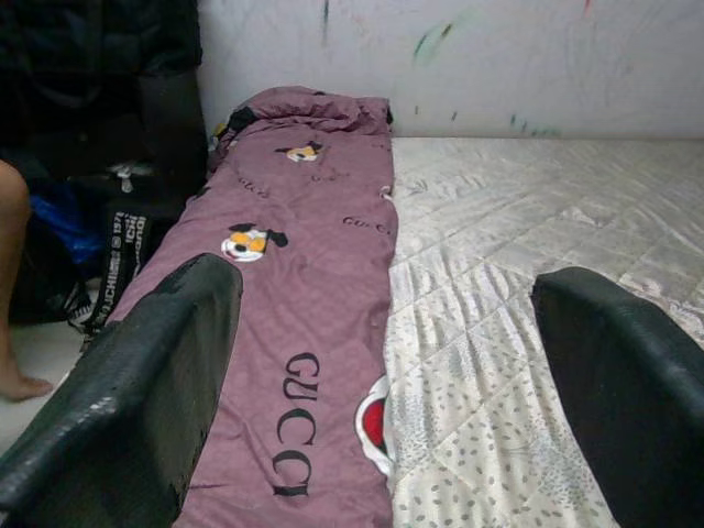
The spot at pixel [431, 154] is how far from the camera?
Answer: 129.3cm.
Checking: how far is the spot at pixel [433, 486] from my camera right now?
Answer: 45.5cm.
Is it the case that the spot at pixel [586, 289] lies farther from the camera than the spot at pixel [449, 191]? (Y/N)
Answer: N.
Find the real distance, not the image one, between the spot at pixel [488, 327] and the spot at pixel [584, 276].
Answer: 59.6cm.
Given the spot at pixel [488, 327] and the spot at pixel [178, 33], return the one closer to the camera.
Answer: The spot at pixel [488, 327].
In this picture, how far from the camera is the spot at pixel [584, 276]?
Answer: 9.3cm.
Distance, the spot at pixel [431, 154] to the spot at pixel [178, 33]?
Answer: 71.4cm.
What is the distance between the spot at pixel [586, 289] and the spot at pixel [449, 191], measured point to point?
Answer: 101.2cm.
